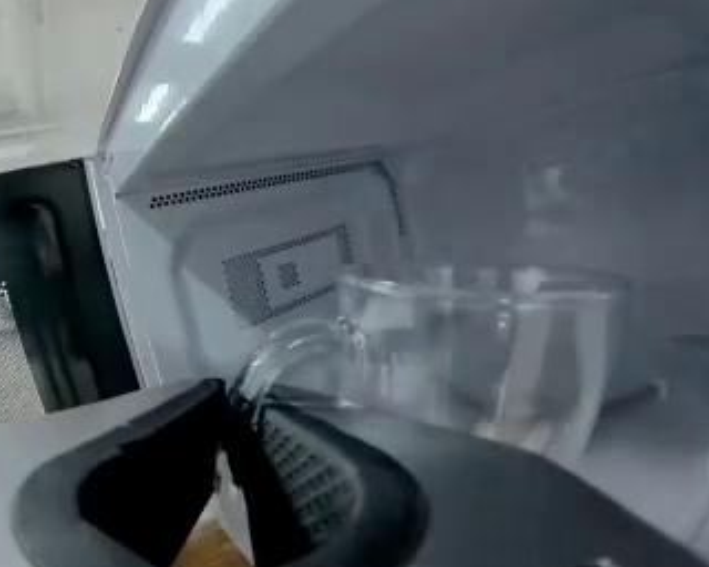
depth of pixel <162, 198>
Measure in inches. ~7.2 in
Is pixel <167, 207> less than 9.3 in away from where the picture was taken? yes
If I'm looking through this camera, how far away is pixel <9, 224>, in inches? ~4.9 in
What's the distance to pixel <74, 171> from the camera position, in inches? ~5.5 in
